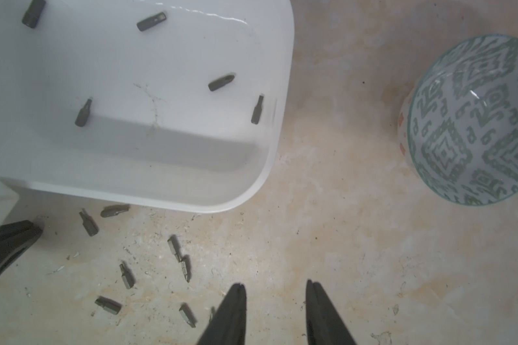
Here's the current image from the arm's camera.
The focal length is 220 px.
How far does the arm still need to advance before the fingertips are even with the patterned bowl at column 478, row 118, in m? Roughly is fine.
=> About 0.14 metres, forward only.
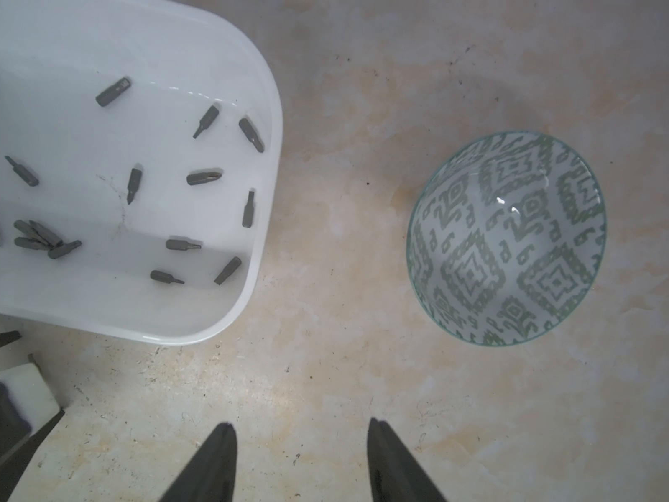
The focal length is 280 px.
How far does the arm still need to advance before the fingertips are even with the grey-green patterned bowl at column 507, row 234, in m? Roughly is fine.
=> About 0.13 metres, forward only.
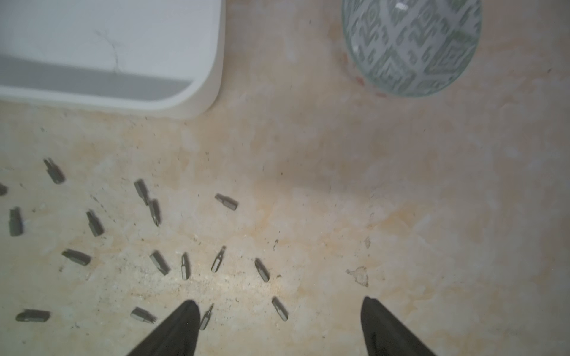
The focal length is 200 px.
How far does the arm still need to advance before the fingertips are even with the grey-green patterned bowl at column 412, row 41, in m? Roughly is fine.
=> About 0.18 metres, forward only.
